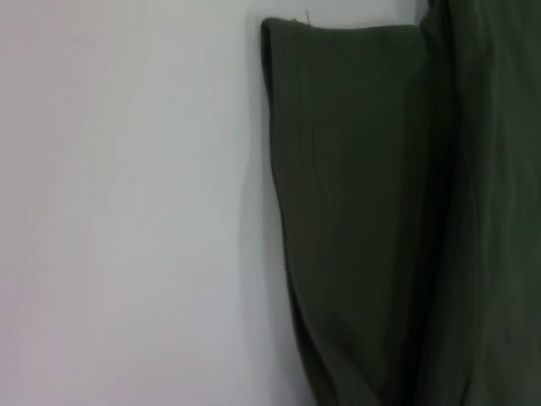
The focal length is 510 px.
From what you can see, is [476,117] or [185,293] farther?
[476,117]

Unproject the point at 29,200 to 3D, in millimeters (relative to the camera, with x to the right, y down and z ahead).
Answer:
(-70, -2, 154)

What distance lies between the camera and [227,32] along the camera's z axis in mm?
196

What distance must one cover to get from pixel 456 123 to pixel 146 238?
154 mm

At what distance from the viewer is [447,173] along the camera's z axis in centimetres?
24.0

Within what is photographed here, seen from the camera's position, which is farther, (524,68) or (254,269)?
(524,68)

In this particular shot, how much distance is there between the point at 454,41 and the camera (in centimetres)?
24.6

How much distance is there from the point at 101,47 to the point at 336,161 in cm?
9.9

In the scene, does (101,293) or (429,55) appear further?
(429,55)

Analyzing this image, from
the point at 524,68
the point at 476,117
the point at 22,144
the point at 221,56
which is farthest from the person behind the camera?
the point at 524,68

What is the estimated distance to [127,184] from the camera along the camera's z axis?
0.168m

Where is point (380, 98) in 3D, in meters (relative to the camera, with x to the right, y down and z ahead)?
(0.052, -0.049, 0.233)

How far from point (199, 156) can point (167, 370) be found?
0.072m

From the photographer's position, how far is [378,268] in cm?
21.6

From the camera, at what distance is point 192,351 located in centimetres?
17.0

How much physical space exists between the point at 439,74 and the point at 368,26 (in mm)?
42

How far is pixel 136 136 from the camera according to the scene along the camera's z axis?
171 mm

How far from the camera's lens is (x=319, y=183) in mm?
207

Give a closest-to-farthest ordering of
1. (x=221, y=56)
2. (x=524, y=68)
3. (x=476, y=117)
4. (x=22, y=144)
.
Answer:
(x=22, y=144) < (x=221, y=56) < (x=476, y=117) < (x=524, y=68)

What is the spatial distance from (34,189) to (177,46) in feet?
0.232

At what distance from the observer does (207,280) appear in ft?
0.575

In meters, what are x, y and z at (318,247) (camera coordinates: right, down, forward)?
(0.021, 0.016, 0.202)

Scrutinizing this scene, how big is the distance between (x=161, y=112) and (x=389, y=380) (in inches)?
5.39
